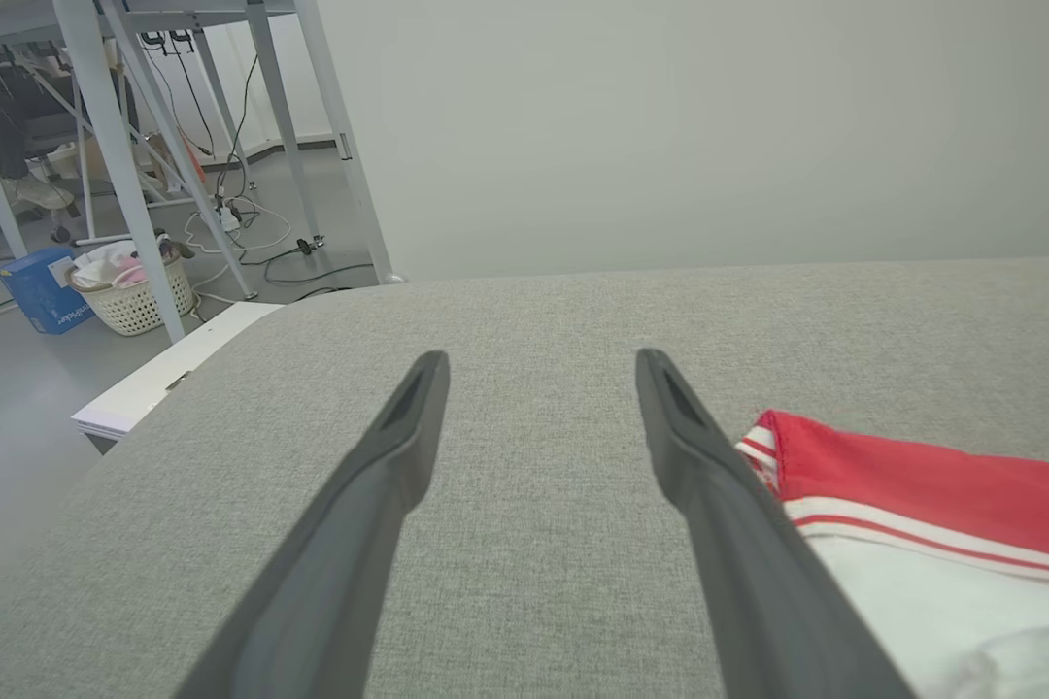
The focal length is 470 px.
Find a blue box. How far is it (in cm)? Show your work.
Location: (54, 307)
Endpoints: (31, 254), (63, 332)
Span in pixels = sqrt((63 - 31)^2 + (332 - 254)^2) = 84 px
True span: about 23.3 cm
Depth = focal length * true span / span in pixels = 470 * 23.3 / 84 = 130.4 cm
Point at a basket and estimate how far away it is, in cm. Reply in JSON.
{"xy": [123, 307], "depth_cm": 118.5}
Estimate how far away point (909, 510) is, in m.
0.19
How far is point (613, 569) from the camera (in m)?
0.20
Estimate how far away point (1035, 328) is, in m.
0.29
